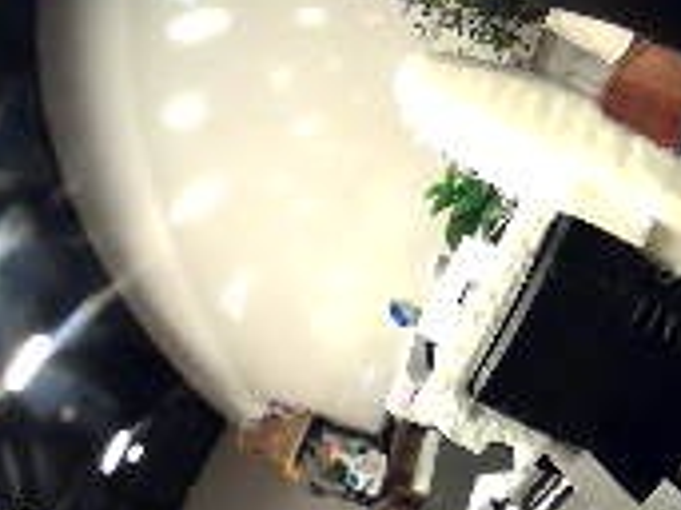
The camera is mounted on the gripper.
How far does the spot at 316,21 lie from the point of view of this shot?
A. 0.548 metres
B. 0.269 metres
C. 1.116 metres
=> A. 0.548 metres
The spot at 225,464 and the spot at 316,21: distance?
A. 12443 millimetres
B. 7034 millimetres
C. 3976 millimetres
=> B. 7034 millimetres
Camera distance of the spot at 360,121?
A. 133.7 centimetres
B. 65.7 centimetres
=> B. 65.7 centimetres
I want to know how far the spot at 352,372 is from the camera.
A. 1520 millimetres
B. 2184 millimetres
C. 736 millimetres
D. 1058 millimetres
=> A. 1520 millimetres
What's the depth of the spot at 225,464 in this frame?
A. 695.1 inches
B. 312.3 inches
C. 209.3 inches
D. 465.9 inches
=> C. 209.3 inches
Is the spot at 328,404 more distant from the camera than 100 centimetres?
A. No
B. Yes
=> B. Yes
